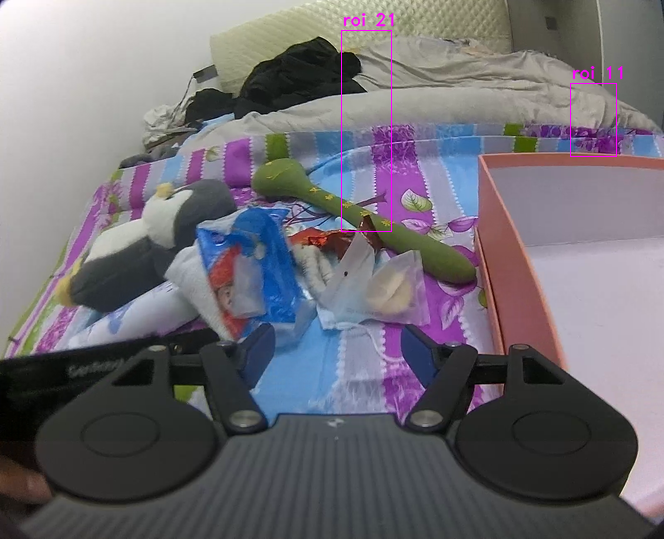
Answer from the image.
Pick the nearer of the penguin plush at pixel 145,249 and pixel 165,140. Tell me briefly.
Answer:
That's the penguin plush at pixel 145,249.
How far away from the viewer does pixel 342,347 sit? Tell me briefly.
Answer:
Roughly 27.5 centimetres from the viewpoint.
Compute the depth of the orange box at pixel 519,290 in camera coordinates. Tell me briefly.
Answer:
Depth: 16.3 centimetres.
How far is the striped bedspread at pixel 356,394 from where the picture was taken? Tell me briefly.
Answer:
The camera is 22.6 centimetres from the striped bedspread at pixel 356,394.
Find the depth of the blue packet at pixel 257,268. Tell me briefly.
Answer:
That's 30.2 centimetres.
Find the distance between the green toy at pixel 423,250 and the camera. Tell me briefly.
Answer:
It's about 32.3 centimetres away.
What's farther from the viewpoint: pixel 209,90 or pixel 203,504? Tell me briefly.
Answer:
Pixel 209,90, by depth.
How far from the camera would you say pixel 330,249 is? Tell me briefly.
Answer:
Close to 34.8 centimetres.
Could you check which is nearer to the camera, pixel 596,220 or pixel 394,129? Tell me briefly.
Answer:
Pretty sure it's pixel 596,220.
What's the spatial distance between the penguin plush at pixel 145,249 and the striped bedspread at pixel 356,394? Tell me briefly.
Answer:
Close to 34.6 centimetres.
